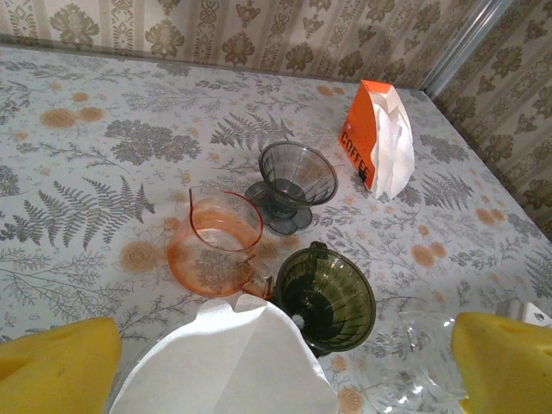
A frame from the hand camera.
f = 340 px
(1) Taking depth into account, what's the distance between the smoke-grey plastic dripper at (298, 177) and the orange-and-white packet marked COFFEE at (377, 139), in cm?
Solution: approximately 14.7 cm
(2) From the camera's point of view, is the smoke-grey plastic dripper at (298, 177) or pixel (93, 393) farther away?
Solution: the smoke-grey plastic dripper at (298, 177)
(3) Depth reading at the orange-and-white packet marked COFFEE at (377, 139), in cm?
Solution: approximately 51.6 cm
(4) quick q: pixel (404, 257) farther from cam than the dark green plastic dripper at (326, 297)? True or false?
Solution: true
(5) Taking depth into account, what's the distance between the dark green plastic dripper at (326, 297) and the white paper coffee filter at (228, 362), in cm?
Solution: approximately 20.6 cm
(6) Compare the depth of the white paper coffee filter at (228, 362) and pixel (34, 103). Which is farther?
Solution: pixel (34, 103)
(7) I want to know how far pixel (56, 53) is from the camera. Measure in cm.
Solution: approximately 52.6 cm
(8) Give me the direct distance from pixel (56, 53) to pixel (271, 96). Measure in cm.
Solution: approximately 36.0 cm
